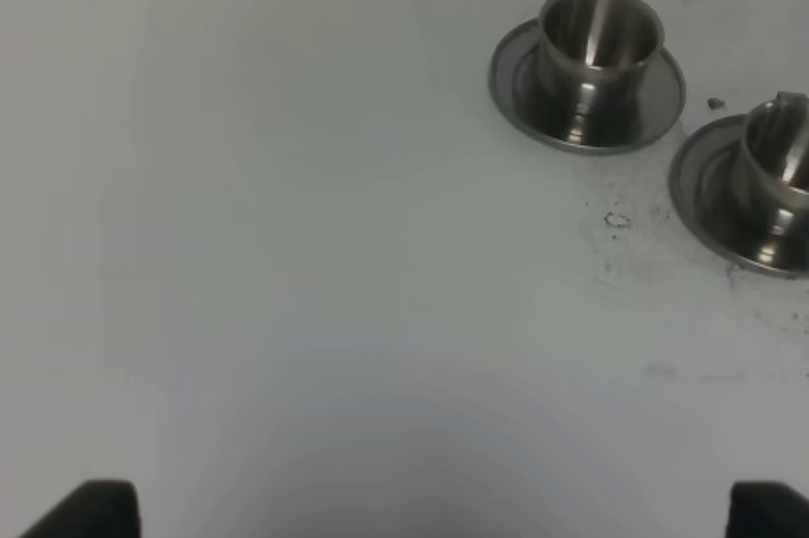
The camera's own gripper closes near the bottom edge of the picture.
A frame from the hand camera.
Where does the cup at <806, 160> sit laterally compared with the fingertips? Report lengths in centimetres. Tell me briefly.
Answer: About 17.1 centimeters to the right, I think.
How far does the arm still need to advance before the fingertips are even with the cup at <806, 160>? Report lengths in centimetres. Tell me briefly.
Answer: 34.5 centimeters or so.
